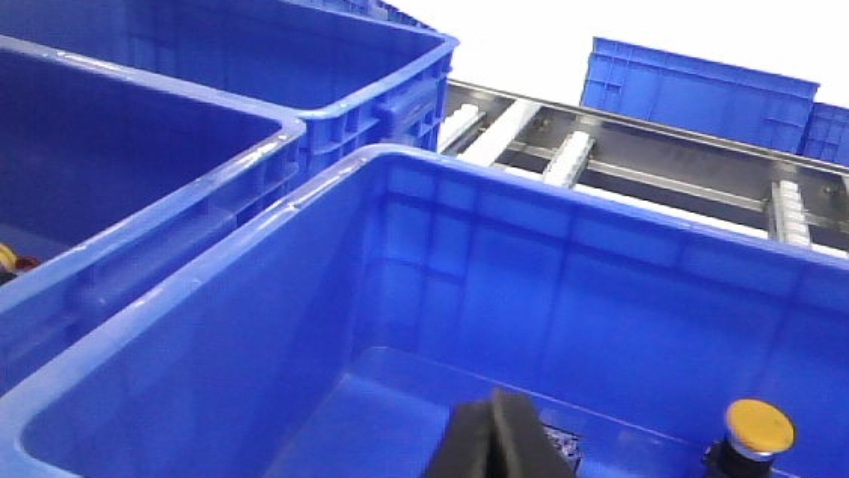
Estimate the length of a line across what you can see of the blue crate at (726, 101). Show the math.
Physical size ≈ 34.4 cm
Edges: (587, 72), (807, 118)
Size in the image = √((807 - 587)² + (118 - 72)²) = 225 px
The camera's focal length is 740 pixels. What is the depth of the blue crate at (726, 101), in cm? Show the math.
Distance from the camera = focal length · physical size / size in the image = 740 · 34.4 / 225 = 113.1 cm
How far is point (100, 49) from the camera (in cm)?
80.6
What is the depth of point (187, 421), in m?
0.328
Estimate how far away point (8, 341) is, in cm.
28.2
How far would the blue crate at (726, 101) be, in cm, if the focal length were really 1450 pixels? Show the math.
Distance from the camera = focal length · physical size / size in the image = 1450 · 34.4 / 225 = 221.7 cm
